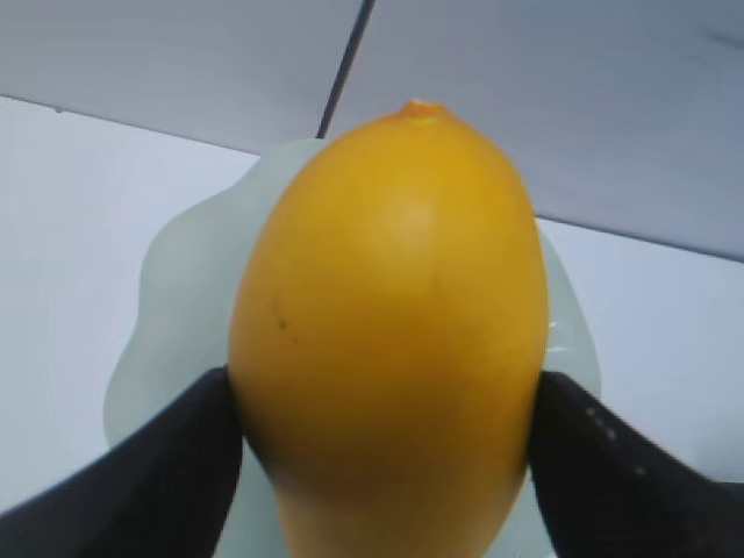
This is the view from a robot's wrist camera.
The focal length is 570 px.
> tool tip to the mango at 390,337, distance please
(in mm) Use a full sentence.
Distance from the claw tips to the mango at 390,337 is estimated at 38 millimetres.
